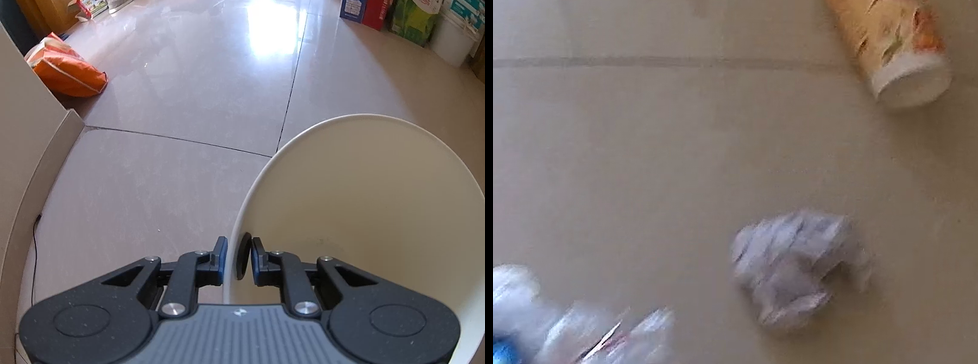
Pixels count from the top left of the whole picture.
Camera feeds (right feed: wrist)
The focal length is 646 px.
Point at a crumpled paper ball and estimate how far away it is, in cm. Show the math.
Pixel: (797, 267)
Endpoints: (774, 216), (824, 306)
Size in pixels = sqrt((824 - 774)**2 + (306 - 216)**2) = 103 px
Actual size ~ 6.0 cm
Depth = focal length * actual size / size in pixels = 646 * 6.0 / 103 = 37.6 cm
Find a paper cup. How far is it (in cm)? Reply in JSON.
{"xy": [883, 7], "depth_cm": 41.3}
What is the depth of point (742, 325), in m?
0.378
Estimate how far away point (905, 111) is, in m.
0.437
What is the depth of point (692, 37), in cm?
47.9
